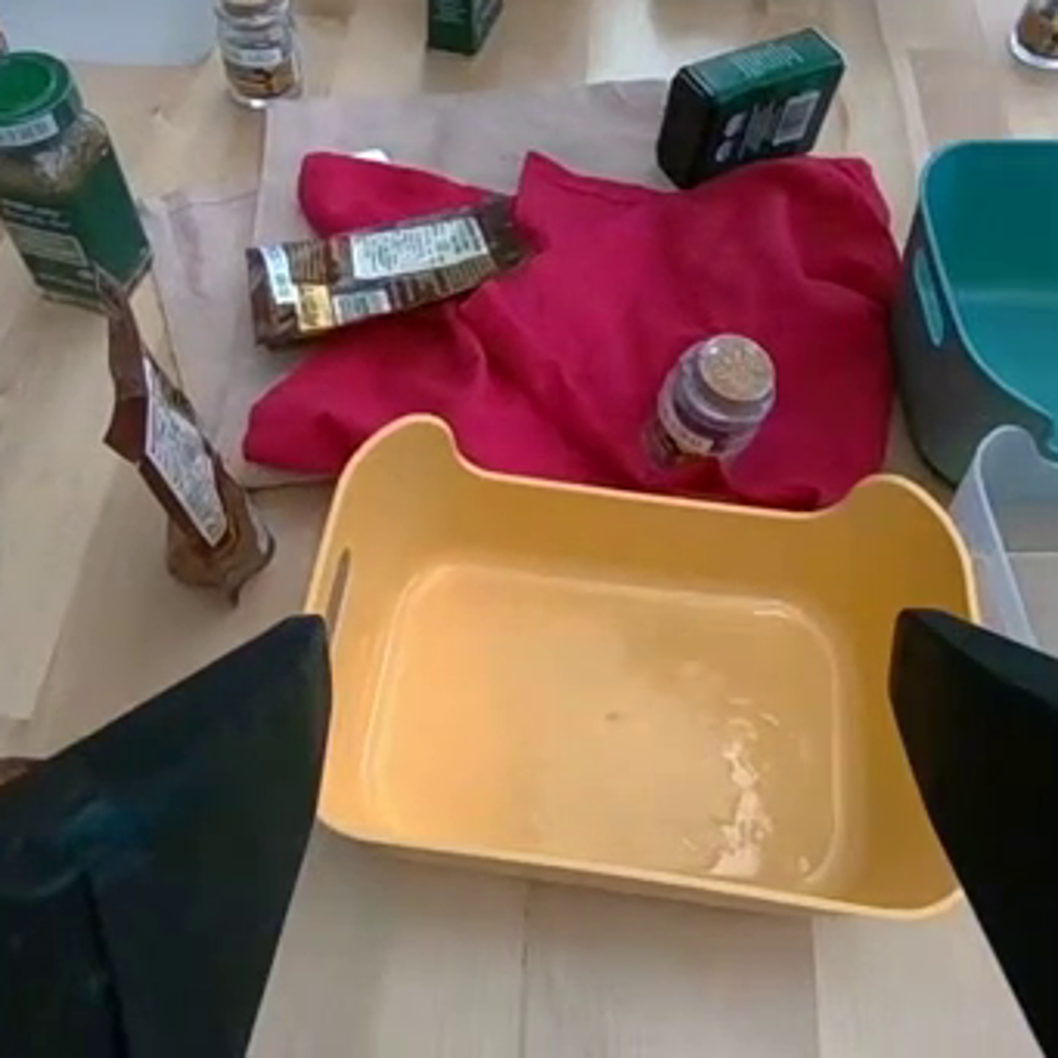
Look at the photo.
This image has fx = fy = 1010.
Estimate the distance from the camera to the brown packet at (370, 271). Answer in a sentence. From the look of it, the brown packet at (370, 271) is 44.9 cm from the camera.
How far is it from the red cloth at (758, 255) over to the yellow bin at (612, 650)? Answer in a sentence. In the real scene, the red cloth at (758, 255) and the yellow bin at (612, 650) are separated by 20.4 cm, point to point.
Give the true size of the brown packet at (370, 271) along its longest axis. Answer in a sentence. Taking its longest dimension, the brown packet at (370, 271) measures about 12.7 cm.
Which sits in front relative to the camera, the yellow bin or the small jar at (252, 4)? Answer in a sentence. The yellow bin and the small jar at (252, 4) differ in depth, and the closer of them is the yellow bin.
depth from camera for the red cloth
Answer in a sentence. From the viewpoint of this photo, the red cloth is 46.9 cm away.
